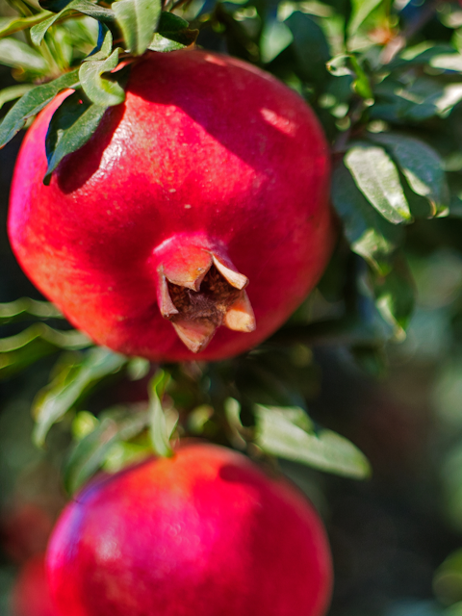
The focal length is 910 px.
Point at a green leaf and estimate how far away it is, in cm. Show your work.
Pixel: (307, 442)
Opposite edges: (256, 418), (370, 472)
Size in pixels = sqrt((370 - 256)^2 + (472 - 418)^2) = 126 px
Real size: about 4.2 cm
Depth = focal length * real size / size in pixels = 910 * 4.2 / 126 = 30.3 cm
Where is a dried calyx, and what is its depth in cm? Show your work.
Pixel: (201, 294)
Opposite edges: (165, 243), (234, 330)
Size in pixels = sqrt((234 - 165)^2 + (330 - 243)^2) = 111 px
Real size: about 2.9 cm
Depth = focal length * real size / size in pixels = 910 * 2.9 / 111 = 23.8 cm
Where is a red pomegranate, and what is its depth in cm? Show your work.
Pixel: (179, 212)
Opposite edges: (40, 290), (320, 131)
Size in pixels = sqrt((320 - 40)^2 + (290 - 131)^2) = 322 px
Real size: about 8.5 cm
Depth = focal length * real size / size in pixels = 910 * 8.5 / 322 = 24.0 cm
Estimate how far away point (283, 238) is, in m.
0.248
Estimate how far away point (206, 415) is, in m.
0.340
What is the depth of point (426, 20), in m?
0.345
